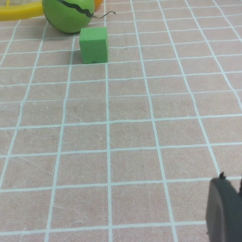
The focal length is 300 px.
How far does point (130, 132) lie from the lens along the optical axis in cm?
32.5

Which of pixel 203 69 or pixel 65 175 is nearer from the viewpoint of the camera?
pixel 65 175

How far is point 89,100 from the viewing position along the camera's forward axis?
366 mm

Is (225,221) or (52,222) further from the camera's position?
(52,222)

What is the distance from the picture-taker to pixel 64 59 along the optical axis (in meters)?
0.43

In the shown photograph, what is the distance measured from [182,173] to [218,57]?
0.21 m

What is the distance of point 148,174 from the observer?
28.4cm

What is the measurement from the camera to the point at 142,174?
28.4cm

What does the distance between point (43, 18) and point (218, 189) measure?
50.4cm

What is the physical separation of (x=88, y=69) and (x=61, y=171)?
0.17 meters

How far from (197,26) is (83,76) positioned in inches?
8.39

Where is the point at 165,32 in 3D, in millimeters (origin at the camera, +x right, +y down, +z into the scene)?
(69, -139, 481)

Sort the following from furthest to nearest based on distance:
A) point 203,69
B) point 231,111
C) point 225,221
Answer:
point 203,69, point 231,111, point 225,221

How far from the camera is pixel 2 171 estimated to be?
29.0cm

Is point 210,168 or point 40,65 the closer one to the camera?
point 210,168

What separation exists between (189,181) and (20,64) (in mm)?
287

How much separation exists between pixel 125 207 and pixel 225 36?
0.32 metres

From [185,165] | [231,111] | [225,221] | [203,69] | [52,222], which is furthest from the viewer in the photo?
[203,69]

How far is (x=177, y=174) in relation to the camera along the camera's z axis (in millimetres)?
284

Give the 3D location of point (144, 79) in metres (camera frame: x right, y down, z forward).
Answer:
(0.030, -0.053, 0.393)

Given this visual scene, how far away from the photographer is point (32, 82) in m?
0.40

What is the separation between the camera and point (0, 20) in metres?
0.53

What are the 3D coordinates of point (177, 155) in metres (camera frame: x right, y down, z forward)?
(0.055, 0.034, 0.300)
